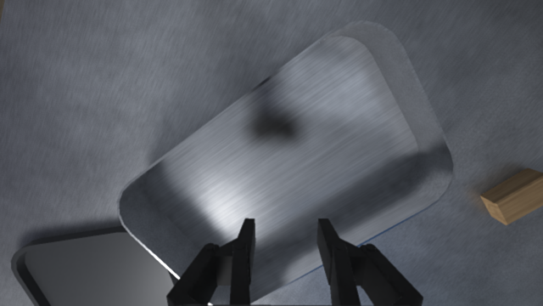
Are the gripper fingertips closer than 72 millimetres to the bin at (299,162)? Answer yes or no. No
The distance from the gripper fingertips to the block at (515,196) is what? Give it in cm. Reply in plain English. Straight-line range from the fingertips to the block at (515,196): 27.5 centimetres.
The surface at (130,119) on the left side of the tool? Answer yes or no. Yes
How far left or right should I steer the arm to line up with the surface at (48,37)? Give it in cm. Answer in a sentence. The left/right gap between the gripper fingers and the surface at (48,37) measures 21.7 centimetres to the left.
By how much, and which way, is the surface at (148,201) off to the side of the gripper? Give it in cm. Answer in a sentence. Measured sideways from the fingers, the position of the surface at (148,201) is 14.9 centimetres to the left.
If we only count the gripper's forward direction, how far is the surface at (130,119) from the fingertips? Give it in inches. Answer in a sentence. The approach depth from the fingertips to the surface at (130,119) is about 4.3 inches.
